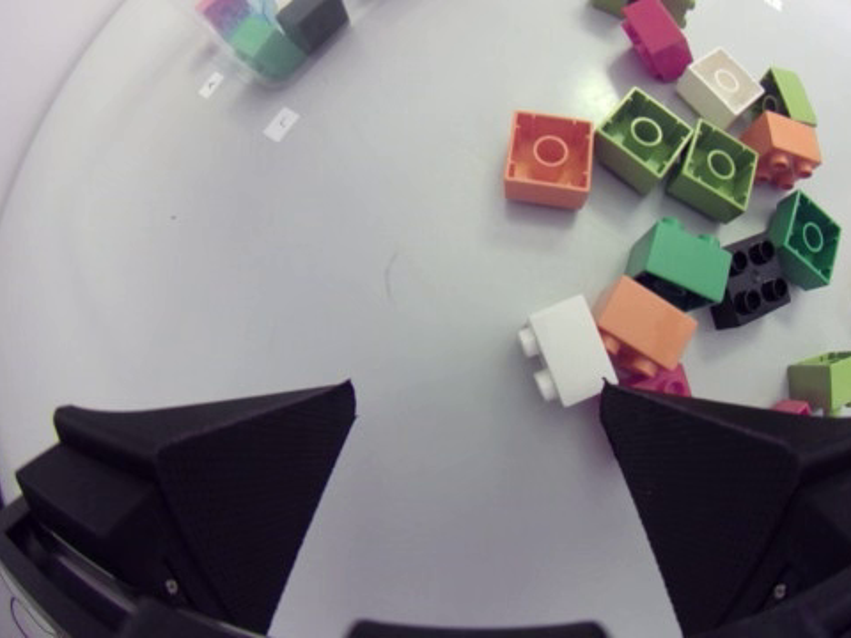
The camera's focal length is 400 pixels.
Question: Quick check: how far is the white brick @ (x=568, y=355) from the pale orange brick @ (x=646, y=323)? Tell me briefly.
Answer: The Euclidean distance from the white brick @ (x=568, y=355) to the pale orange brick @ (x=646, y=323) measures 2.8 centimetres.

Question: Tell me if the white brick @ (x=568, y=355) would slide into a 1 centimetre opening without touching the sides.
Answer: No.

Question: I want to know how far the pale orange brick @ (x=646, y=323) is from the camera. Tell me briefly.
Answer: In this image, the depth of the pale orange brick @ (x=646, y=323) is roughly 12.1 centimetres.

Question: Depth to the white brick @ (x=568, y=355), please. Tell me briefly.
Answer: Seen from the camera, the white brick @ (x=568, y=355) lies at a depth of 12.2 centimetres.

Question: what length is the white brick @ (x=568, y=355)
Tell me briefly.
Answer: The overall length of the white brick @ (x=568, y=355) works out to 3.2 centimetres.

